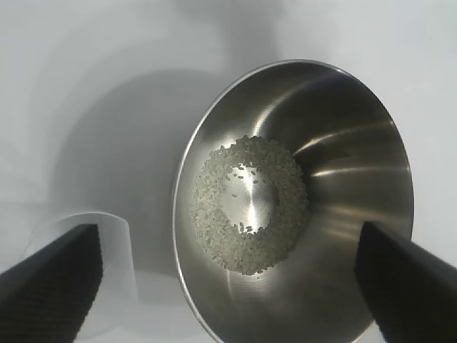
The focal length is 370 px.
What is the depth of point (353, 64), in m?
0.414
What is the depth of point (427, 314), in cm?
8.6
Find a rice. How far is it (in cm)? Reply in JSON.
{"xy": [241, 250], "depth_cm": 33.9}
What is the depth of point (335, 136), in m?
0.324
